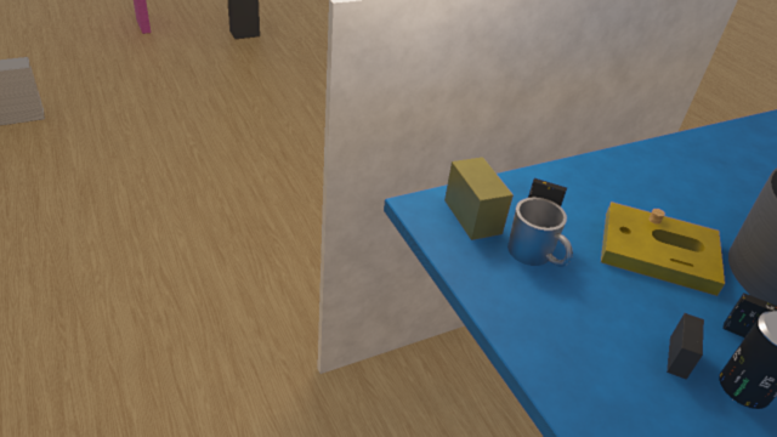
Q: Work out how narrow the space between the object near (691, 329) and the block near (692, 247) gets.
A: ~11.8 centimeters
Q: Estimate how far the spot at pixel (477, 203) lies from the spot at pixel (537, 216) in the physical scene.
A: ~10.7 centimeters
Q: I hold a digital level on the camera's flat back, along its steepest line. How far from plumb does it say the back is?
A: ~40 degrees
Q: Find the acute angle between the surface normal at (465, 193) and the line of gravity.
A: ~89 degrees
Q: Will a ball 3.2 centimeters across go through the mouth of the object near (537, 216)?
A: yes
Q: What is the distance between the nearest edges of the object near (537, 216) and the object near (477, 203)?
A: ~1.3 centimeters
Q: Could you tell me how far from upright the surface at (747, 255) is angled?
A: ~2 degrees
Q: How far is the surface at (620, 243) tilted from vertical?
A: ~90 degrees
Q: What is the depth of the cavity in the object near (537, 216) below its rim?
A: ~7.2 centimeters
